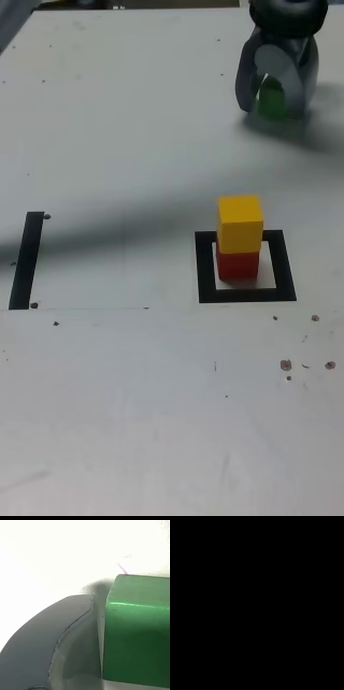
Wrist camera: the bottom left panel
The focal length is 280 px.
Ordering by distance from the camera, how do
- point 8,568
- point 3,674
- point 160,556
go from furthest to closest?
1. point 8,568
2. point 160,556
3. point 3,674

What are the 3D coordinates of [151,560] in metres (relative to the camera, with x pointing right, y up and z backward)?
(0.033, 0.022, -0.142)

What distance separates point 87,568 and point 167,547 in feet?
0.137

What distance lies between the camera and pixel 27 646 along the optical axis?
0.090 m

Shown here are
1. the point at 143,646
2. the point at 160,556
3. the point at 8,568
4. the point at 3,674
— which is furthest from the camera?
the point at 8,568

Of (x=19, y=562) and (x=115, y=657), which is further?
(x=19, y=562)

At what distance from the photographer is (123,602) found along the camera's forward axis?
0.362 ft

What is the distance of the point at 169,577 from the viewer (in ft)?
0.468

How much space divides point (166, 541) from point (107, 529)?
0.096 feet

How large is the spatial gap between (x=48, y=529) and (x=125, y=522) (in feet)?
0.130

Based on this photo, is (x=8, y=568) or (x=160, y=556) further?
(x=8, y=568)

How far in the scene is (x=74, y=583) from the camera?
0.156 m

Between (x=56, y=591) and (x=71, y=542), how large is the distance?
0.029 m

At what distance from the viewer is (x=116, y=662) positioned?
11.8 centimetres

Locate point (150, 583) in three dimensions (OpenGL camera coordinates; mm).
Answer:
(31, 10, -133)

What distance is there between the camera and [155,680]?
11.7 centimetres

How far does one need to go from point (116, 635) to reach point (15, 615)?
80 millimetres

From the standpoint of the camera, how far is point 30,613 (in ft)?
0.554

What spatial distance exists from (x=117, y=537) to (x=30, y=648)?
0.078m

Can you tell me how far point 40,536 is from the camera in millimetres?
151

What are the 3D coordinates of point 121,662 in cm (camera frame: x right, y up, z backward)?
(1.6, -2.5, -11.8)

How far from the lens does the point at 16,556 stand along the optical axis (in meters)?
0.158

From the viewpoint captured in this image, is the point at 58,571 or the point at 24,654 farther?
the point at 58,571
